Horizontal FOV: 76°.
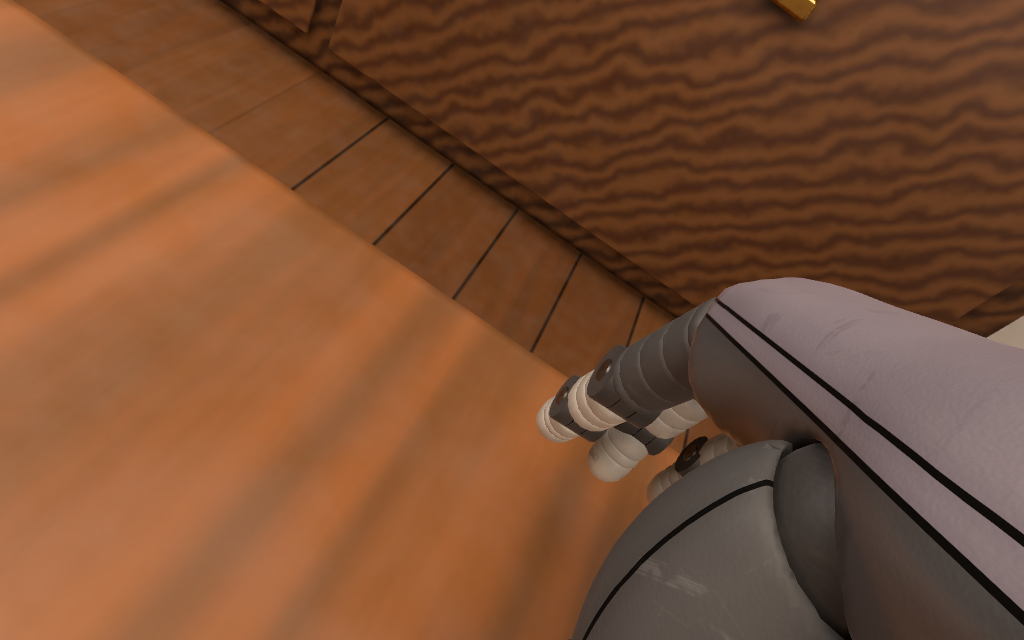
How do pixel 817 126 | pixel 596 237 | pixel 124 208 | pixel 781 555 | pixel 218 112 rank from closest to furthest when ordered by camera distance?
1. pixel 781 555
2. pixel 124 208
3. pixel 817 126
4. pixel 218 112
5. pixel 596 237

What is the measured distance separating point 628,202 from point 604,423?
931mm

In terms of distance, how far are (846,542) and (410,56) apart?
3.584ft

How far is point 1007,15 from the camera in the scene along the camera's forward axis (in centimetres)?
75.7

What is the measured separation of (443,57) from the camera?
40.30 inches

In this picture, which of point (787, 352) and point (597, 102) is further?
point (597, 102)

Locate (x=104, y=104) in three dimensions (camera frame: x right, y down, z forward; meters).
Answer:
(-0.186, -0.098, 0.297)

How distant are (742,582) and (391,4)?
1084 mm

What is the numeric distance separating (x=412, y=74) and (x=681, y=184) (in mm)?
467

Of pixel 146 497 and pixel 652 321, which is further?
pixel 652 321

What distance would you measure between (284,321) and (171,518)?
91 millimetres

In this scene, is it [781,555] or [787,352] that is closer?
[781,555]

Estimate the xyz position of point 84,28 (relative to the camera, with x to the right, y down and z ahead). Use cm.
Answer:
(-61.6, -42.0, 94.0)

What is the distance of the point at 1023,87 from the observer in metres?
0.792

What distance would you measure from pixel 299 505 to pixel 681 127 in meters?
0.873

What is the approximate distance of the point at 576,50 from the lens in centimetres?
94.8

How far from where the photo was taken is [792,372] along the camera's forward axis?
85 mm

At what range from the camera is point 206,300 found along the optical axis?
0.261 meters

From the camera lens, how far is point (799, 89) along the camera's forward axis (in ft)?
2.880

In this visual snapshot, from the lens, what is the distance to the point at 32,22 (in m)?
0.307

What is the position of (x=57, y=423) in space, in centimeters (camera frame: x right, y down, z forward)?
(-14.6, 3.3, 21.0)

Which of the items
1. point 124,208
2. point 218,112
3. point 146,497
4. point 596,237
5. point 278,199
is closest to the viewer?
point 146,497

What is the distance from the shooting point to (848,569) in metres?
0.061
